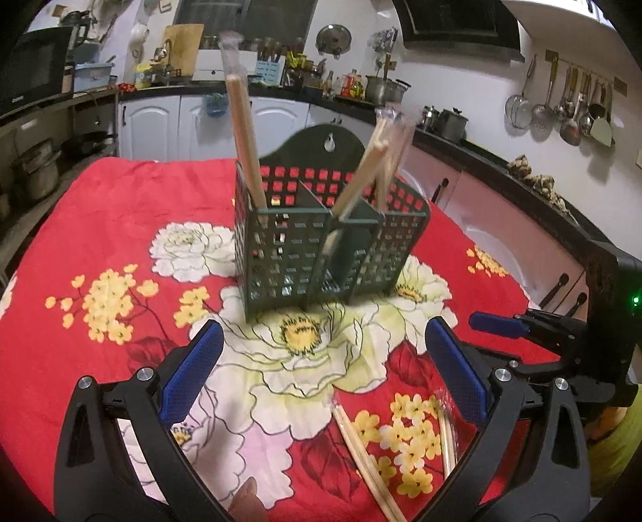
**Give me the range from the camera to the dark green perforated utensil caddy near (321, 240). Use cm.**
Depth: 19.3 centimeters.

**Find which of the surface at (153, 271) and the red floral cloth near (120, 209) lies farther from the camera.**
That would be the red floral cloth near (120, 209).

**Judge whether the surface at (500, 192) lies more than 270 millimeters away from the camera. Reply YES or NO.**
YES

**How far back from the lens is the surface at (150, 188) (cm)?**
I'd say 33.8 centimeters.

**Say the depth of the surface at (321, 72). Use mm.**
1624 millimeters or so.

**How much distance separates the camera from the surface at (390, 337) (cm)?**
About 22.4 centimeters from the camera.

